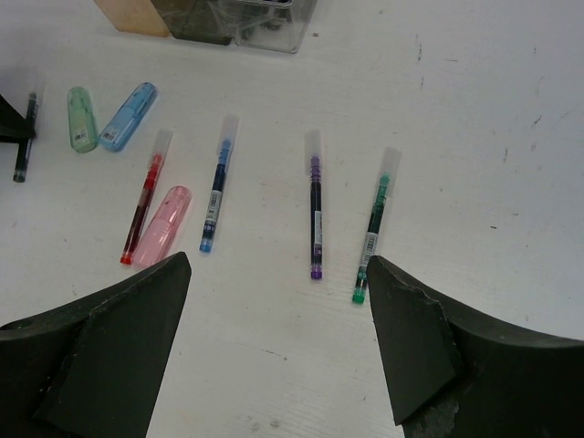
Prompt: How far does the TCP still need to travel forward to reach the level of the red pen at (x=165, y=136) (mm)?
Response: ~225mm

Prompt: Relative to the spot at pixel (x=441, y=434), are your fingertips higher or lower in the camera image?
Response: Higher

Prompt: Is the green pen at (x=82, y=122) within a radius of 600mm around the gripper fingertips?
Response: Yep

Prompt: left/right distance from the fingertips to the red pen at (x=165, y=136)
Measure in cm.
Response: 12.8cm left

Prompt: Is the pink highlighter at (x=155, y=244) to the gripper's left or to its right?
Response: Left

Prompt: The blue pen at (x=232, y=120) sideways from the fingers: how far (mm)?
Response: 57mm left

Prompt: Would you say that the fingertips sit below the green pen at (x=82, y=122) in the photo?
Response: Yep

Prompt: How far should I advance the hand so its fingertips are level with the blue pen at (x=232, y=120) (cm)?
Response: ~23.2cm

